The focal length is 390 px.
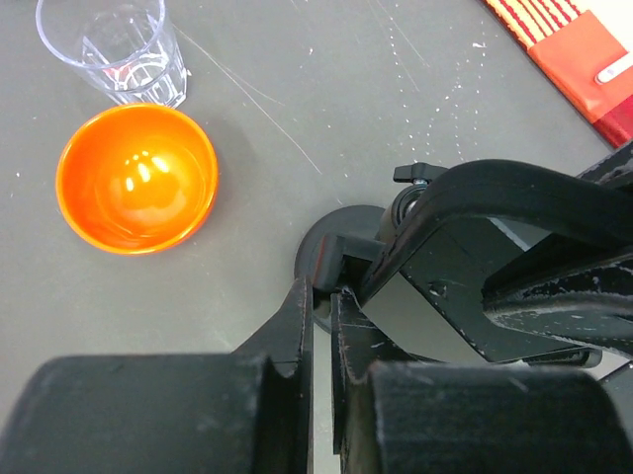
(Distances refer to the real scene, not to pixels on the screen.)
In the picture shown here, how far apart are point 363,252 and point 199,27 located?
0.332 meters

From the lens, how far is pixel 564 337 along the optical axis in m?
0.094

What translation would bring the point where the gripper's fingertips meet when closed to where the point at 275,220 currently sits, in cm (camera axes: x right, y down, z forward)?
(-4.0, -3.4, 17.9)

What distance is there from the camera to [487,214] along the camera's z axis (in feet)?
0.216

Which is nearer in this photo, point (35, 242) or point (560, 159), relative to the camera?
point (35, 242)

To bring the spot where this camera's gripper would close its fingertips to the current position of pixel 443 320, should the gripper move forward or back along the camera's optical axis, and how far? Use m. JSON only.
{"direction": "back", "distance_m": 0.018}

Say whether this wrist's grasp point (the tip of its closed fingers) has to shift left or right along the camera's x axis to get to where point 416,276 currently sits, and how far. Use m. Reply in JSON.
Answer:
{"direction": "right", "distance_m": 0.028}

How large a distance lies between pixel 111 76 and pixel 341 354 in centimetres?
27.5

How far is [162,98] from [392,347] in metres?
0.311

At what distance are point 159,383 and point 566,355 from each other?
14.4 centimetres

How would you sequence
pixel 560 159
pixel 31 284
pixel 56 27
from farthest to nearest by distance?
pixel 560 159 → pixel 31 284 → pixel 56 27

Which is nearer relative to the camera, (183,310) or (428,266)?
(428,266)

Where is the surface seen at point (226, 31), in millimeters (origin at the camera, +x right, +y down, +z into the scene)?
(-89, -194, 359)

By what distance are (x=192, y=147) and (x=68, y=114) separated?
13.7 cm

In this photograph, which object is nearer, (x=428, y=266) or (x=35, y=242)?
(x=428, y=266)

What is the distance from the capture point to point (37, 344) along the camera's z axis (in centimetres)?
30.1

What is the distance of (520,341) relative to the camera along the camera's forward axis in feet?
0.432

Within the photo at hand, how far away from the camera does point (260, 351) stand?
0.261ft

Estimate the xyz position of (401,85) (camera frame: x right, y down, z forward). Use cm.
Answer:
(7.4, -14.2, 35.7)

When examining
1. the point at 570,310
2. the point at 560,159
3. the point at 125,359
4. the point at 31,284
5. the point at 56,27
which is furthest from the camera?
the point at 560,159

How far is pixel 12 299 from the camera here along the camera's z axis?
0.306 m

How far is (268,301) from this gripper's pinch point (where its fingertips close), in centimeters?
17.6

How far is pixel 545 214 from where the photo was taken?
6.3 centimetres

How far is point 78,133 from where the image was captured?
272 mm

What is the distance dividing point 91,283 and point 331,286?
266 millimetres

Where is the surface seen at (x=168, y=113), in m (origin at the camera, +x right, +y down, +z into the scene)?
(-0.112, -0.091, 0.280)

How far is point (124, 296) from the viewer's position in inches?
12.25
